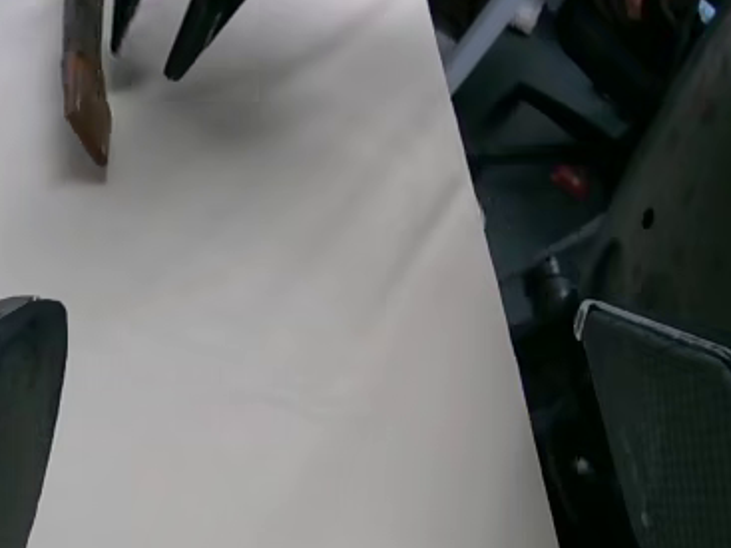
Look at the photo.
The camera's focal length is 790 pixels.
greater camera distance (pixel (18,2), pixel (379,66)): pixel (379,66)
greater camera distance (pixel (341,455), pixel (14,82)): pixel (14,82)
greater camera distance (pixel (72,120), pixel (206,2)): pixel (206,2)
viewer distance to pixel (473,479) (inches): 10.2
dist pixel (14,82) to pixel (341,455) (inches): 7.1
